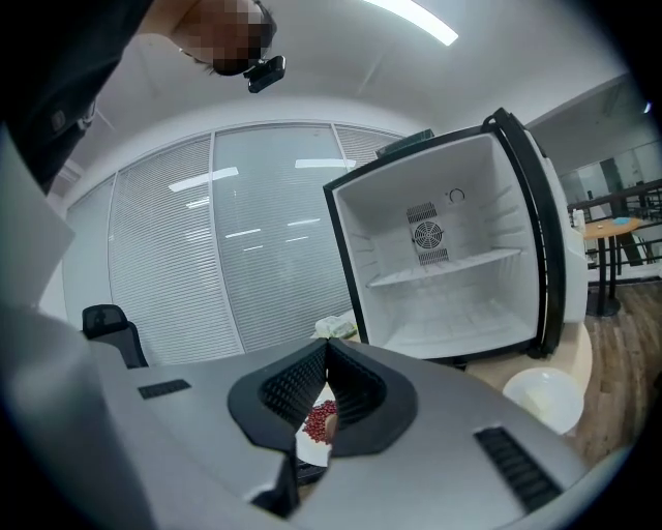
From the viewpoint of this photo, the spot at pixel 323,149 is 122.8 cm away.
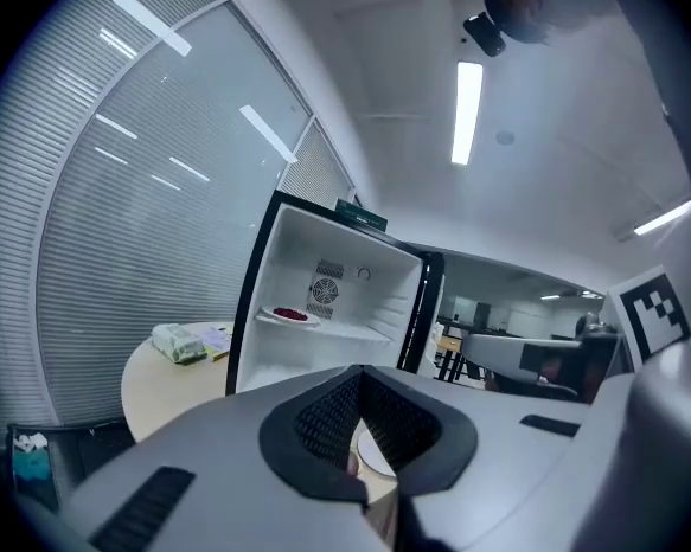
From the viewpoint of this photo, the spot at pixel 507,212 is 217.3 cm away.
